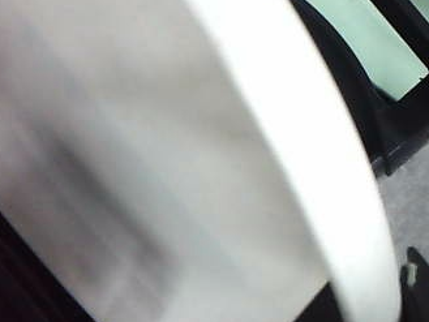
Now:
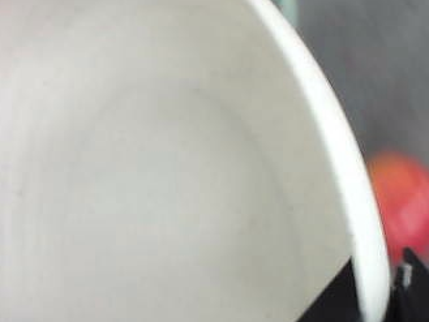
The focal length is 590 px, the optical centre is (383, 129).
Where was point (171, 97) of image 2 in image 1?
out of view
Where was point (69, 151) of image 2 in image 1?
out of view
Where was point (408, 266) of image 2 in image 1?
on the gripper
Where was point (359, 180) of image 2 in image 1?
moved
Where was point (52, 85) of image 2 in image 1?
out of view
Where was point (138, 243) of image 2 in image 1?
out of view
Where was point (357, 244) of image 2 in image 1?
moved
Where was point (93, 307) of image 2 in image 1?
out of view
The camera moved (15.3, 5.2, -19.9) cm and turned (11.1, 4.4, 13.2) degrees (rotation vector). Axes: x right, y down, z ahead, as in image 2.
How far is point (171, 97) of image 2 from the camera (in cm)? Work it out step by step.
Same point in image 1: out of view, so can't triangulate
Depth ≈ 18.5 cm
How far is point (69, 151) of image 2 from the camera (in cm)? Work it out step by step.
Same point in image 1: out of view, so can't triangulate
Depth ≈ 21.3 cm
